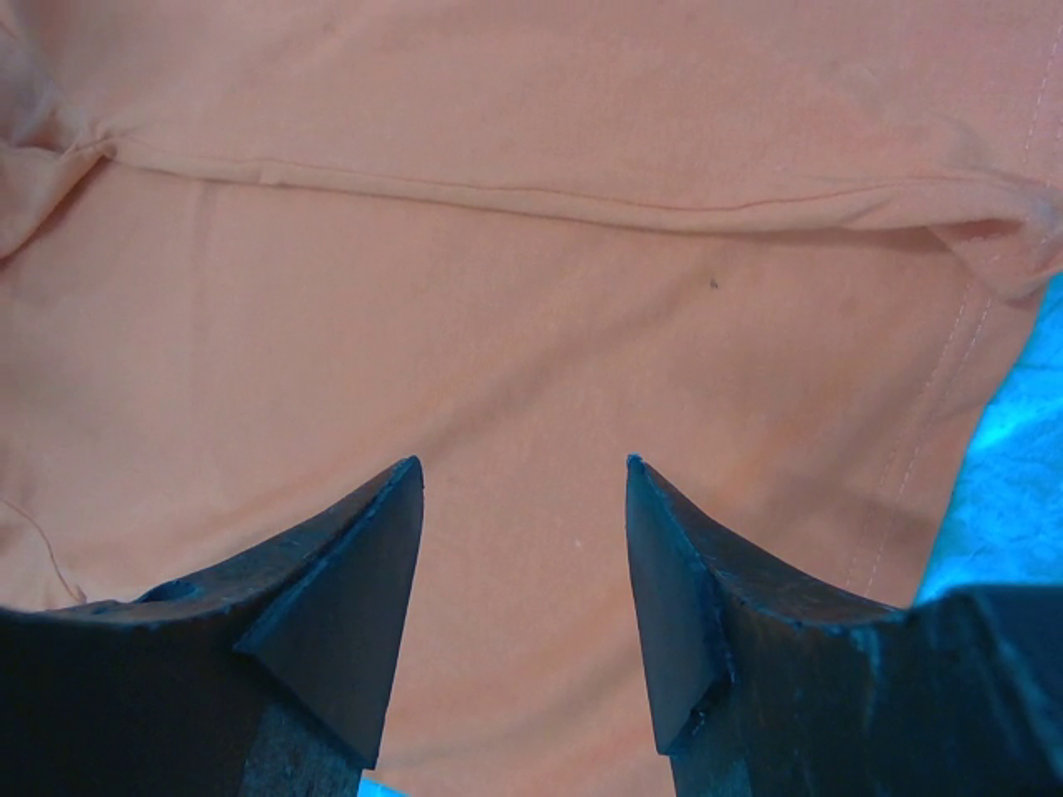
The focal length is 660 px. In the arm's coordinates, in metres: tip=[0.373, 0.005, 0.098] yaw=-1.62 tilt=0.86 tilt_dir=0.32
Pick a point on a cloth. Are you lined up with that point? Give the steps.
Cloth: at (522, 244)
Spot straight below the gripper: (629, 428)
Error right in the picture ≈ -0.039 m
Error up in the picture ≈ 0.065 m
Picture right, in the arm's axes = (cos(yaw), sin(yaw)) = (cos(-1.62), sin(-1.62)) = (-0.049, -0.999)
Picture up, in the arm's axes = (-sin(yaw), cos(yaw)) = (0.999, -0.049)
Move = error right × picture right + error up × picture up = -0.039 × (-0.049, -0.999) + 0.065 × (0.999, -0.049) = (0.067, 0.036) m
New position = tip + move = (0.373, 0.005) + (0.067, 0.036) = (0.440, 0.041) m
Distance to move = √(0.067² + 0.036²) = 0.076 m
Lined up (within 0.02 m)? 0.076 ≥ 0.02, so no
